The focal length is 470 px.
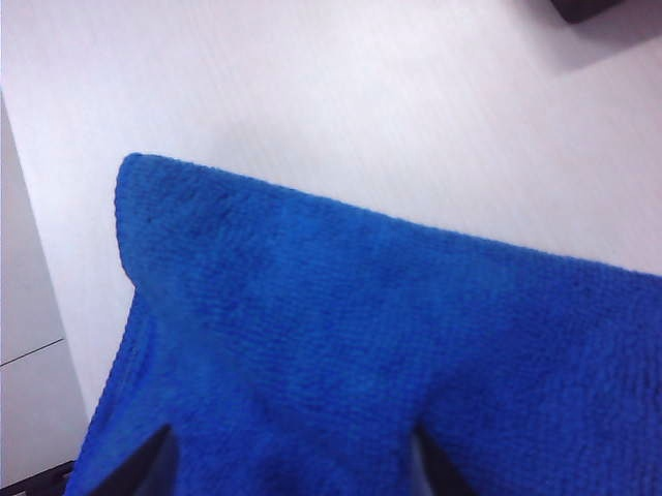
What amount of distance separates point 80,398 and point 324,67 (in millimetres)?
146

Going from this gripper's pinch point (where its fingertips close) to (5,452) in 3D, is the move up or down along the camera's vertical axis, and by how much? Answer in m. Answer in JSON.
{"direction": "down", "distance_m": 0.035}

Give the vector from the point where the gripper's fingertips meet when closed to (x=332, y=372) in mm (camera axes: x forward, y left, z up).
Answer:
(25, -8, 5)

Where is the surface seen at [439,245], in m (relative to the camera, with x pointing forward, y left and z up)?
(0.141, -0.031, 0.000)

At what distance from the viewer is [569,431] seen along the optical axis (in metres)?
0.11

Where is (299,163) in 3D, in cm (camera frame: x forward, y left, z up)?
(16.9, 1.3, 3.0)

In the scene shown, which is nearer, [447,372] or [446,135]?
[447,372]

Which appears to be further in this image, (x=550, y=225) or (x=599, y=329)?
(x=550, y=225)

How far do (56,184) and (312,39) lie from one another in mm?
112

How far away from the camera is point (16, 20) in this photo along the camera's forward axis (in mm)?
196

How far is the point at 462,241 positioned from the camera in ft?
0.47

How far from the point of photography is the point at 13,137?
0.614 feet

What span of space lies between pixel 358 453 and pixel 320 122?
11.1 centimetres

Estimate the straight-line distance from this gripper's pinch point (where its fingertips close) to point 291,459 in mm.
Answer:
25

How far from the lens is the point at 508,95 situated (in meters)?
0.16

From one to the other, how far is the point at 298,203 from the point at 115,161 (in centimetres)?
8.1

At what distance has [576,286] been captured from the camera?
13.1 cm

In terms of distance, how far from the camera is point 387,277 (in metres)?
0.14

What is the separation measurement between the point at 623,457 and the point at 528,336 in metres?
0.03

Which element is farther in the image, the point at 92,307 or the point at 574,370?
the point at 92,307

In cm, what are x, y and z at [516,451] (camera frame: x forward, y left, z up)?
(11.2, -4.2, -4.8)

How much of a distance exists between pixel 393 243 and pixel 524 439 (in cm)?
6.1

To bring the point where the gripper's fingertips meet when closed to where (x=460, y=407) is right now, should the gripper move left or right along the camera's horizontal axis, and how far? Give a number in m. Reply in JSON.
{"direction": "right", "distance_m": 0.039}

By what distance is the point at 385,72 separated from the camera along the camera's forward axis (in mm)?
170

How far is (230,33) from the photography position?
0.18 meters
